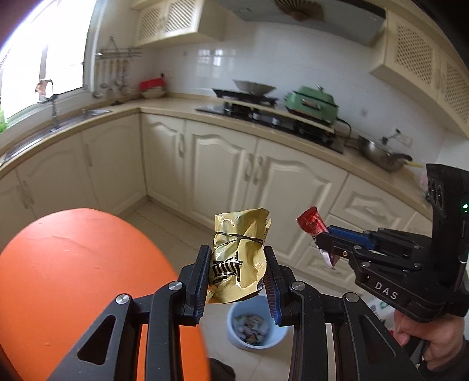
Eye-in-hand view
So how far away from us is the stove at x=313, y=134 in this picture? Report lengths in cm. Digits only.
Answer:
77.9
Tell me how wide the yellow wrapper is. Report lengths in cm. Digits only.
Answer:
3.1
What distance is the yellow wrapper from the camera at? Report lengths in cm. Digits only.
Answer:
10.4
